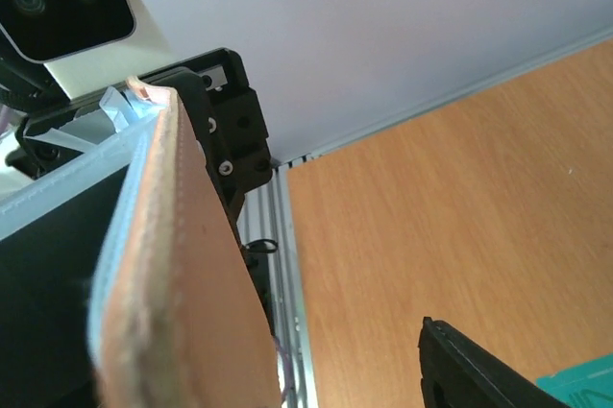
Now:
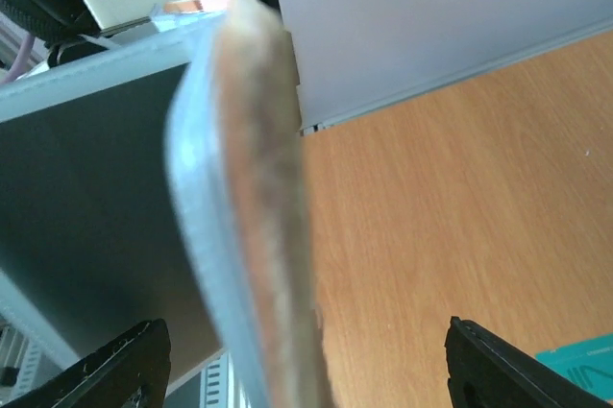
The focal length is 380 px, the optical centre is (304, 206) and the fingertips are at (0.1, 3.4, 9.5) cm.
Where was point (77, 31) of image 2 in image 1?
[49, 99]
